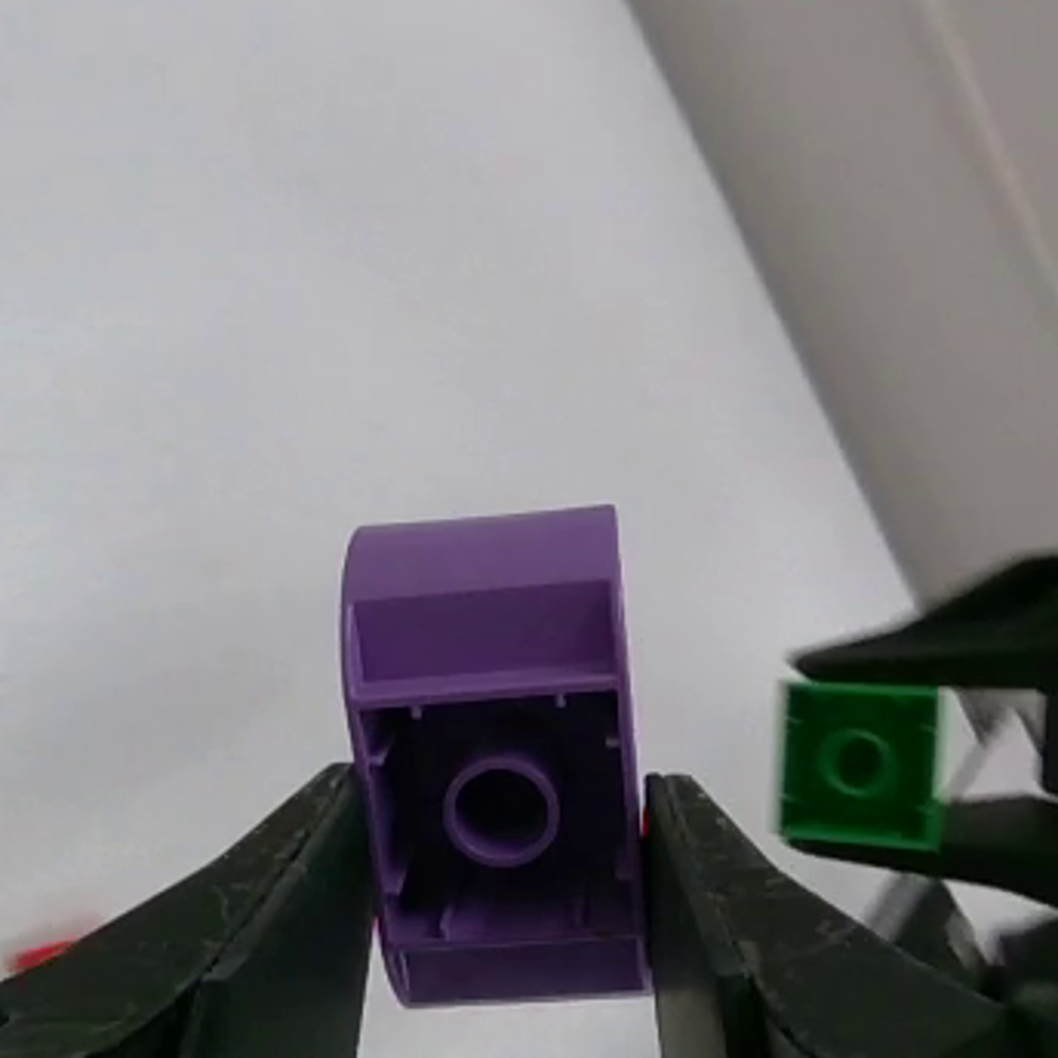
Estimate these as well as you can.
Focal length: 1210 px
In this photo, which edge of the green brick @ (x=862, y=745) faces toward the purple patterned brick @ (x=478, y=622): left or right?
left
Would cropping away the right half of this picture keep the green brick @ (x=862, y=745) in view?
no
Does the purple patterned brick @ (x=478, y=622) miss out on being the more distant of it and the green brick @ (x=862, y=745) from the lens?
yes
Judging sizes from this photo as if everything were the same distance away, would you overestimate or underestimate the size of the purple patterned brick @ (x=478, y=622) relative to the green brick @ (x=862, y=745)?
overestimate
